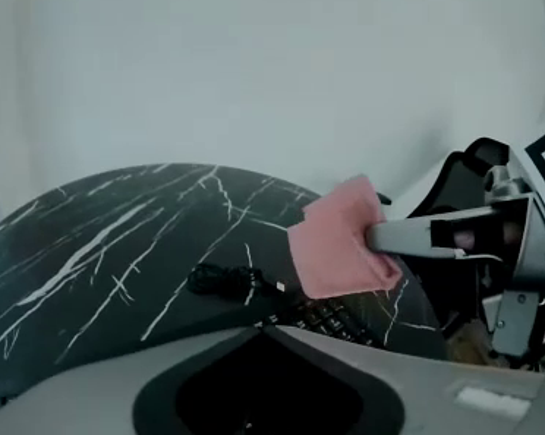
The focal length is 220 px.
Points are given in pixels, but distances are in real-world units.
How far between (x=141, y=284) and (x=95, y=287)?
0.202ft

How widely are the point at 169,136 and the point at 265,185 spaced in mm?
502

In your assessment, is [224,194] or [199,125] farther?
[199,125]

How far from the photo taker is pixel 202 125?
787 millimetres

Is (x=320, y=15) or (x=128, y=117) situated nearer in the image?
(x=320, y=15)

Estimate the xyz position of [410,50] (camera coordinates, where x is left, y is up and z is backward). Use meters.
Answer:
(-0.566, 0.669, -0.686)

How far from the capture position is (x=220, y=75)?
0.696m

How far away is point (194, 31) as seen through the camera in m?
0.597

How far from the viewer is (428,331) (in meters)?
0.266

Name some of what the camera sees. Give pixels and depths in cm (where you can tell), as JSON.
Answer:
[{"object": "keyboard", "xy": [327, 317], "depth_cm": 25.0}, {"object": "dark cable", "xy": [219, 279]}]

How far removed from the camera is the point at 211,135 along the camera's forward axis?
81.1 cm

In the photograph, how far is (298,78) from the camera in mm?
731

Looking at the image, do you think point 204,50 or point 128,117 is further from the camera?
point 128,117

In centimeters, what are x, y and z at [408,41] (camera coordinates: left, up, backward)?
(-54.7, 69.5, -66.5)

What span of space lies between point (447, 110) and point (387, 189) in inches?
19.21

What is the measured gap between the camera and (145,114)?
73.1 centimetres

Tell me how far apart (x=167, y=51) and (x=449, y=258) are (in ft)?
3.031

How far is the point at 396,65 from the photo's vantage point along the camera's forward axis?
28.32 inches
